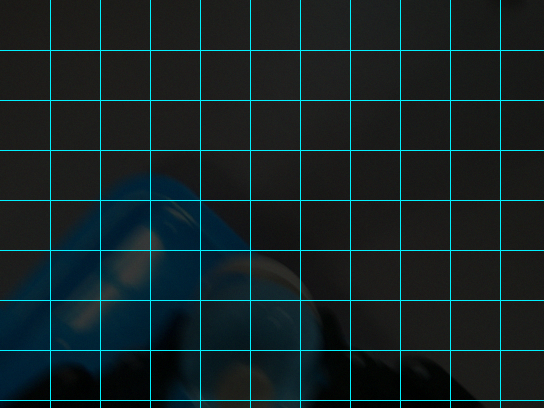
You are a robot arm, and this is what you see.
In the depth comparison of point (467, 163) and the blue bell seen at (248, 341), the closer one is the blue bell seen at (248, 341).
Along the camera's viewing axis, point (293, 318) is 12.2 cm out.
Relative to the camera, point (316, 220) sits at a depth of 23.4 cm.
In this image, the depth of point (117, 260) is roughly 23.4 cm.
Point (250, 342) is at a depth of 11.6 cm.
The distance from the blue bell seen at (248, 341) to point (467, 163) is 19.8 cm.
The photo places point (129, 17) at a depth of 21.2 cm.
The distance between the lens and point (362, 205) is 23.2 cm.
